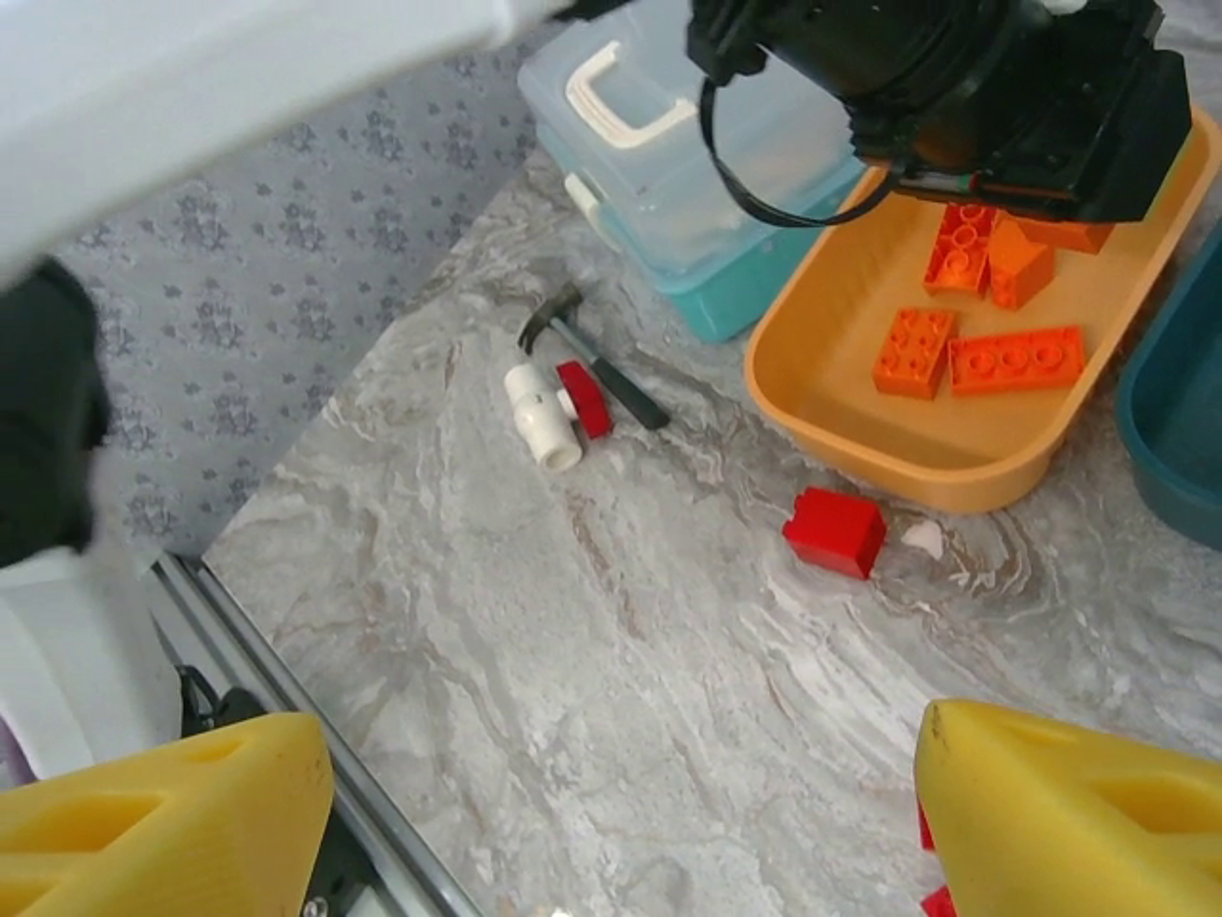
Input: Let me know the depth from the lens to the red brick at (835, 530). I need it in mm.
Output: 375 millimetres.
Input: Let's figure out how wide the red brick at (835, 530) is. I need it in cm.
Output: 4.7 centimetres.
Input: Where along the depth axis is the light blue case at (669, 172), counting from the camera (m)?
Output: 0.420 metres.
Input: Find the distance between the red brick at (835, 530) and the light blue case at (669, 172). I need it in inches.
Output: 8.6 inches.
